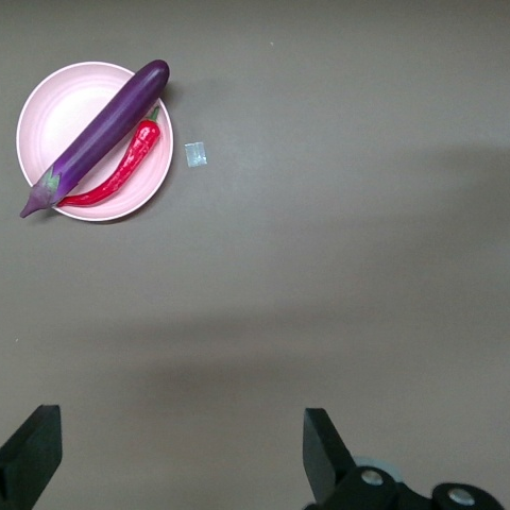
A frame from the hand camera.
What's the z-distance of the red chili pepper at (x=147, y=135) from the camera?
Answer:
51.6 cm
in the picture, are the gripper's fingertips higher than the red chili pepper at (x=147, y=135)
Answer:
no
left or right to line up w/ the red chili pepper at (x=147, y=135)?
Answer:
left
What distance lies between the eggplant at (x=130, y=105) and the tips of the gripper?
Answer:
41.5 cm
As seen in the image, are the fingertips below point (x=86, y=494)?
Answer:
no
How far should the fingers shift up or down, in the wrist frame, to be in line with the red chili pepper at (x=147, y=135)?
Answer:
18.6 cm up
